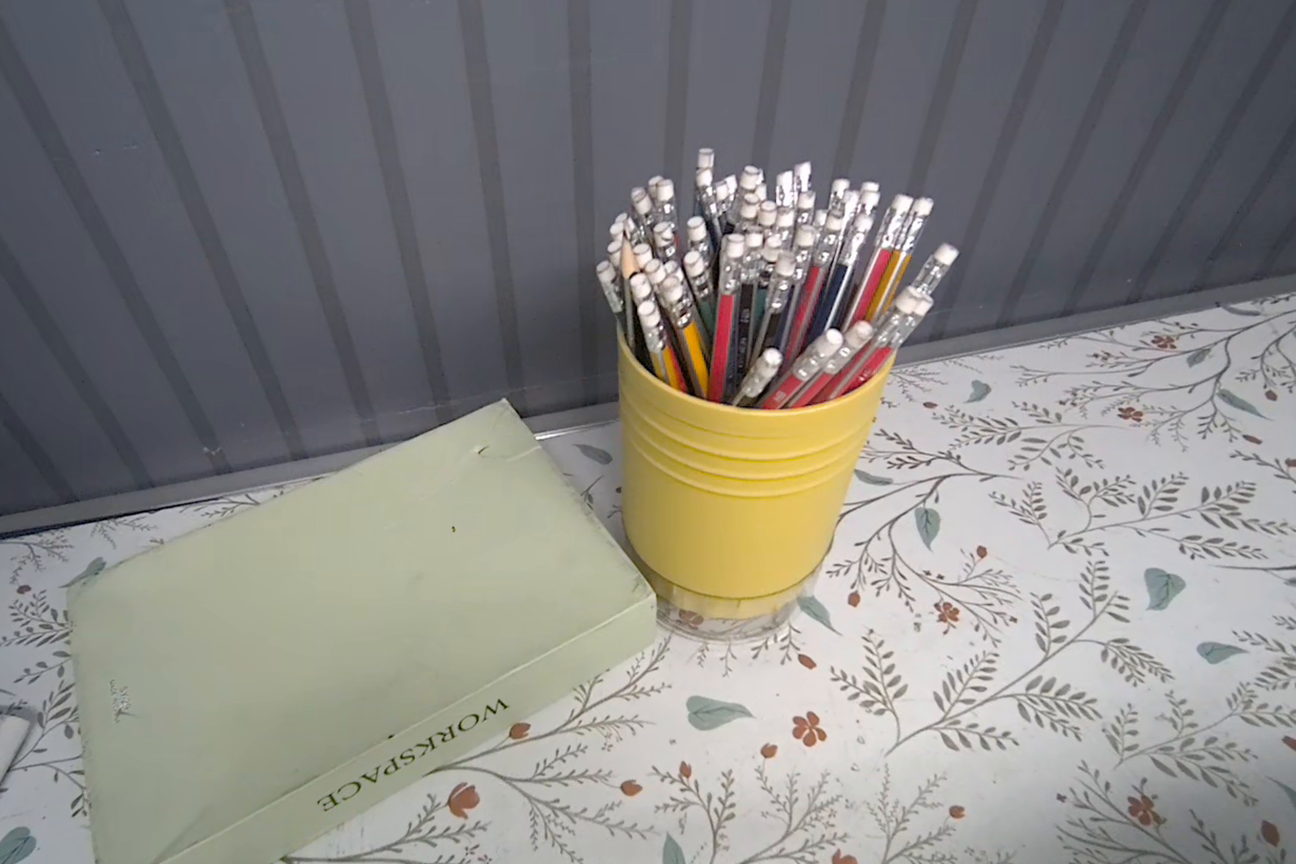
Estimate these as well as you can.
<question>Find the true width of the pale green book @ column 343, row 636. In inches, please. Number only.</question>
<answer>6.9</answer>
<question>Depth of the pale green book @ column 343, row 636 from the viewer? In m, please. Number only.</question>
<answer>0.356</answer>
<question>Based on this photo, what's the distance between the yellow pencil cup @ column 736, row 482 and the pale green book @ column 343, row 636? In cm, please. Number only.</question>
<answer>20.4</answer>
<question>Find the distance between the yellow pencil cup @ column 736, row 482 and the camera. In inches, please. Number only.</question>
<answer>11.5</answer>
